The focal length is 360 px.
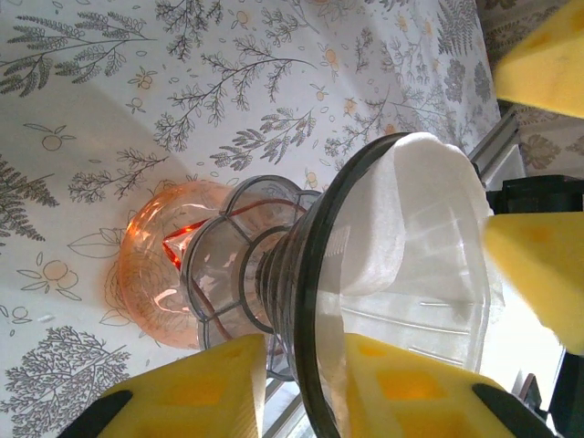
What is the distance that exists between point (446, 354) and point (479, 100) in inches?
19.70

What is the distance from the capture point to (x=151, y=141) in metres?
0.218

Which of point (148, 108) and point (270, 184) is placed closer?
point (270, 184)

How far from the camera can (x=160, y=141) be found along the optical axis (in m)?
0.221

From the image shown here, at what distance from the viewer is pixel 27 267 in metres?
0.177

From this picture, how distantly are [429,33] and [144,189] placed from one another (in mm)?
403

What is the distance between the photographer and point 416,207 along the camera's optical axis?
13.7cm

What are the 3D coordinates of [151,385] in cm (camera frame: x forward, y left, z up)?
(6.5, 2.7, -3.1)

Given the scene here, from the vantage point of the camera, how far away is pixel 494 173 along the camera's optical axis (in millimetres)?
557

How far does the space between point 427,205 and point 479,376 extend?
0.261 ft

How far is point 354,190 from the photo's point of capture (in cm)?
9.7

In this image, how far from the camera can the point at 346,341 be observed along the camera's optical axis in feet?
0.277

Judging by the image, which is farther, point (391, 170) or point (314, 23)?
point (314, 23)

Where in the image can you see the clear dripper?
(310, 274)

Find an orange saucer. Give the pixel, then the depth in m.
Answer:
(151, 265), 0.217 m

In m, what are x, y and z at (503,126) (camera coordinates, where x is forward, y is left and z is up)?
(0.588, -0.348, 0.156)

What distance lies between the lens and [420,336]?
0.491ft

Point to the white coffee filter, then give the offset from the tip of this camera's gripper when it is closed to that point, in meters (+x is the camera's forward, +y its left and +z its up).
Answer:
(420,210), offset (0.045, -0.047, 0.038)

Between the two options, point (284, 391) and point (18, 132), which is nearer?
point (18, 132)

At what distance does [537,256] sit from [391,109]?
0.328m
